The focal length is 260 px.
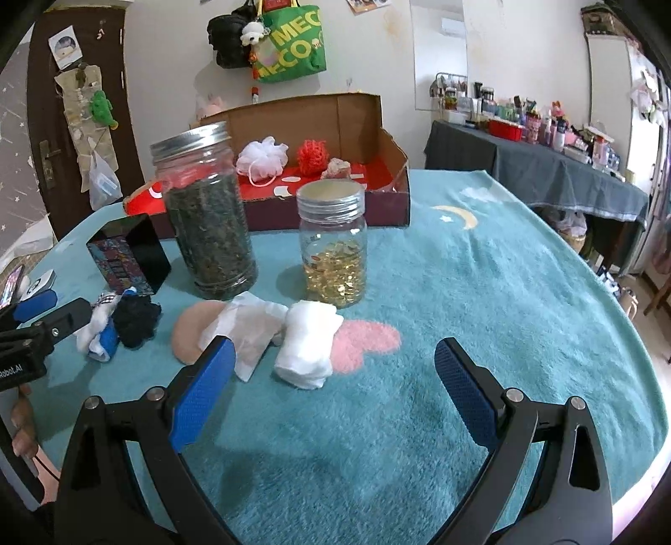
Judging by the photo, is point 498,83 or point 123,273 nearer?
point 123,273

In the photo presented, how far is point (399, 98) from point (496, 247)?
1190 millimetres

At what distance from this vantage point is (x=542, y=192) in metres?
0.63

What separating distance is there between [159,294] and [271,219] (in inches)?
5.32

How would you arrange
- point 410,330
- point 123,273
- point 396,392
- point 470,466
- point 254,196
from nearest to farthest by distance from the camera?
point 470,466, point 396,392, point 410,330, point 123,273, point 254,196

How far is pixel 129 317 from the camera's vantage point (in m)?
0.14

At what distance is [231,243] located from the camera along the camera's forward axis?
0.17 metres

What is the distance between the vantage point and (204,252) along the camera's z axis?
6.44 inches

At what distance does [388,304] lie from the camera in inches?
6.88

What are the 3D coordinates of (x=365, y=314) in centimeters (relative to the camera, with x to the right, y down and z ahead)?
(2.1, 3.1, 16.9)

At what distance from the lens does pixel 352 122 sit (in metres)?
0.41

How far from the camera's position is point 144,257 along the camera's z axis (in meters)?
0.18

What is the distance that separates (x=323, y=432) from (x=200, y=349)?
87 mm

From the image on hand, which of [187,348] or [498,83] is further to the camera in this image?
[498,83]

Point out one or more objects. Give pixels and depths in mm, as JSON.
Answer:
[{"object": "rolled white cloth", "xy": [308, 343], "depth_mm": 128}, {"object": "plush teal tabletop", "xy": [482, 293], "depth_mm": 173}]

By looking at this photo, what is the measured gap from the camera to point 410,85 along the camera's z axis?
1.02 metres

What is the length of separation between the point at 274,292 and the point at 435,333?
0.12 meters

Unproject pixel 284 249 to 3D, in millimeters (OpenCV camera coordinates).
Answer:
(-45, -17, 241)
